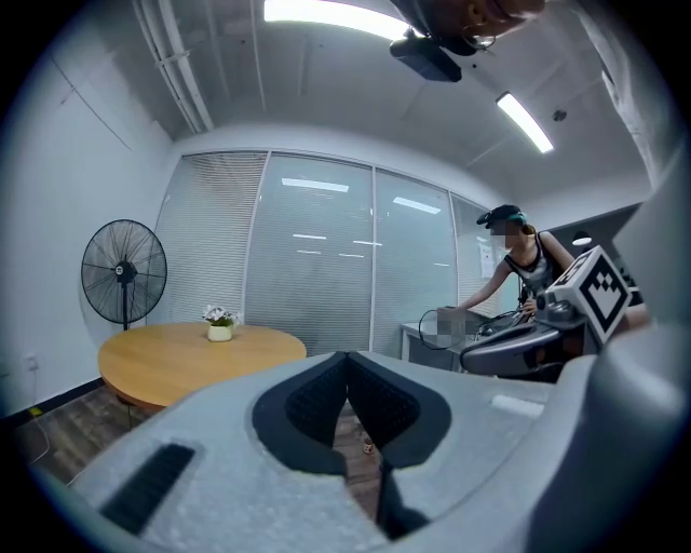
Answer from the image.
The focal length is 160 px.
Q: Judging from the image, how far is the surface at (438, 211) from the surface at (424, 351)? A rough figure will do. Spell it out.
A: one hundred sixty-three centimetres
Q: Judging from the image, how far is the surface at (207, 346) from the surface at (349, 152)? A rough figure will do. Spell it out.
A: two hundred four centimetres
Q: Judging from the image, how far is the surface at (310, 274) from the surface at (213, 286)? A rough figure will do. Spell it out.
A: eighty-three centimetres
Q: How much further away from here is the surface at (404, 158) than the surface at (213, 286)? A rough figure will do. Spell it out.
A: sixty centimetres
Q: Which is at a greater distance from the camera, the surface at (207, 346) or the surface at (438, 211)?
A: the surface at (438, 211)
